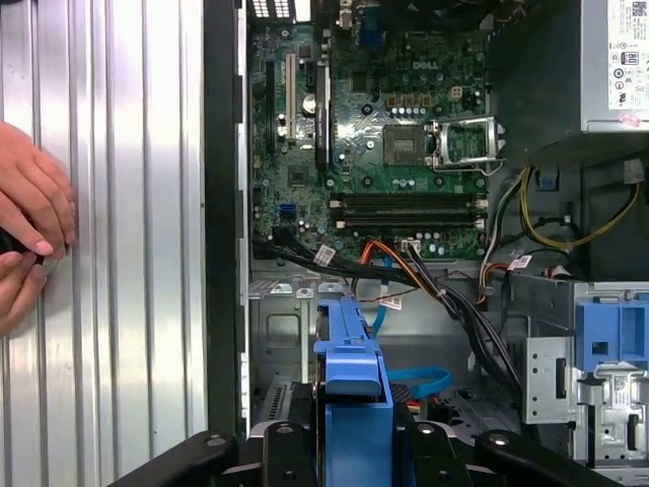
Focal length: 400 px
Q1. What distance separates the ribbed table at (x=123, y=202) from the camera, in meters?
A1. Estimated at 0.435 m.

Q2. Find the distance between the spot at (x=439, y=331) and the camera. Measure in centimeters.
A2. It's about 43.8 cm away.

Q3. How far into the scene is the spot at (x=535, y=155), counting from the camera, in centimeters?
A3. I'd estimate 35.4 cm.

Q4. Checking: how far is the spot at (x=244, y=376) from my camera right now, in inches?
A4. Its depth is about 10.6 in.

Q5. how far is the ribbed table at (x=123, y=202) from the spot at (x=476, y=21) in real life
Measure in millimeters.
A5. It comes to 393 mm.

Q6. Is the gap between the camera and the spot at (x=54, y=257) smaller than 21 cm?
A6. no

